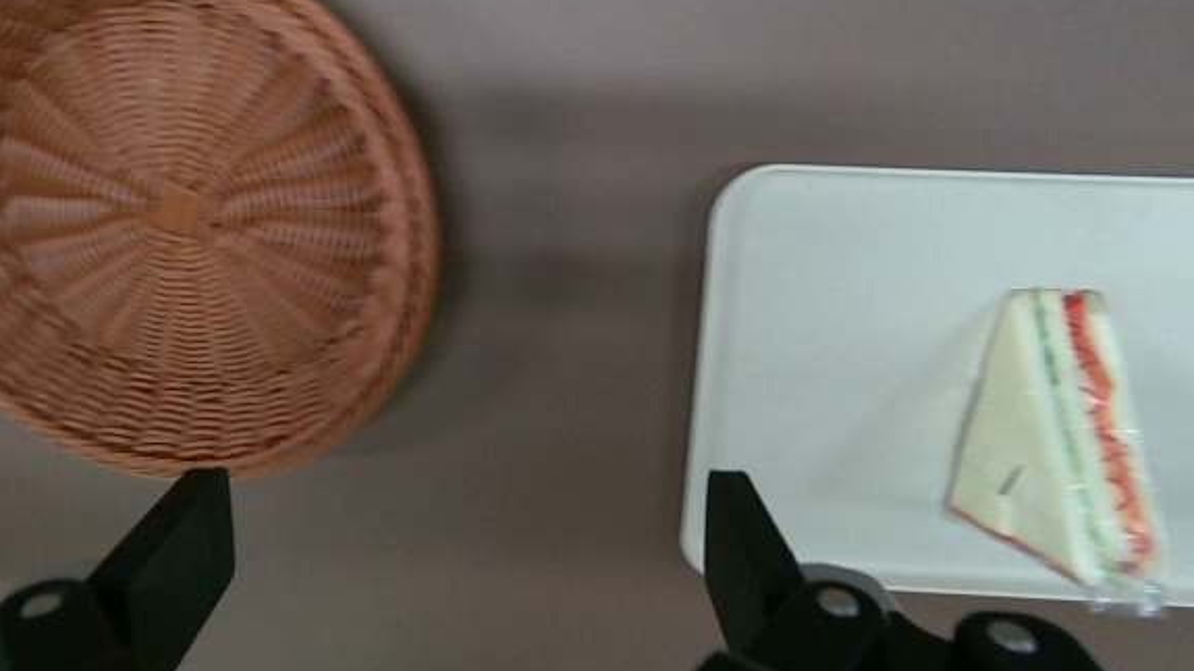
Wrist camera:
The vertical direction in the picture that takes the tray at (839, 316) to the sandwich is down.
Taking the sandwich as reference, the tray at (839, 316) appears on the left side in the photo.
In camera directions, the sandwich at (1064, 431) must be moved to the basket at (156, 192) by 18 inches to the left, 5 inches up and 2 inches forward.
